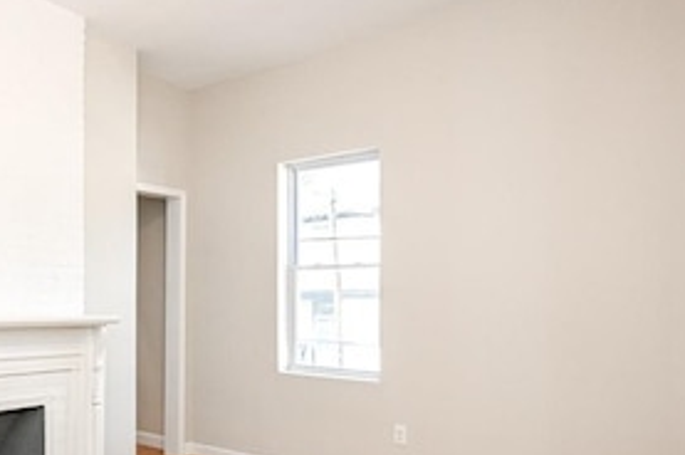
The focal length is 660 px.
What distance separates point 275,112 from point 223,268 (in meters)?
1.18

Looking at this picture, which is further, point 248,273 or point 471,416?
point 248,273

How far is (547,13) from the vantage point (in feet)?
13.4

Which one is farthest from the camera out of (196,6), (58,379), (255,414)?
(255,414)

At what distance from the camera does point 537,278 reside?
154 inches

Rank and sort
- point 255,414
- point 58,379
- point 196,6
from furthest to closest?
point 255,414 > point 196,6 > point 58,379

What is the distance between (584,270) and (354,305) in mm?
1382

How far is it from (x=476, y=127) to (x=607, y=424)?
5.68 feet

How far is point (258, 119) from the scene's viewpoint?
4.99 metres

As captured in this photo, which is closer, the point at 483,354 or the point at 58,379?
the point at 58,379

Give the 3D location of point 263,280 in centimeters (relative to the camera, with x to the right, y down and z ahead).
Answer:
(-59, 40, 483)

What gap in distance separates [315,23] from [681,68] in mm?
1853

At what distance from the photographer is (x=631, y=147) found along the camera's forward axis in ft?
12.4

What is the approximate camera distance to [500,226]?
406 cm

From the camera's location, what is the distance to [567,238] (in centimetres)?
387

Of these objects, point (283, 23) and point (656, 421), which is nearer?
point (656, 421)

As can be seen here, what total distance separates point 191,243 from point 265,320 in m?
0.90

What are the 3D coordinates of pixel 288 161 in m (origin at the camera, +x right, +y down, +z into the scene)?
(-0.42, -0.44, 4.85)

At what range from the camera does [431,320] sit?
4.19 metres

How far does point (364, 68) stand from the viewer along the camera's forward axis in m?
4.59

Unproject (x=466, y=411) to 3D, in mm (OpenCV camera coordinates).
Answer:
(674, 1085, 4014)

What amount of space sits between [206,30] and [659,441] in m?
3.31

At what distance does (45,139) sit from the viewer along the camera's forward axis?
354cm
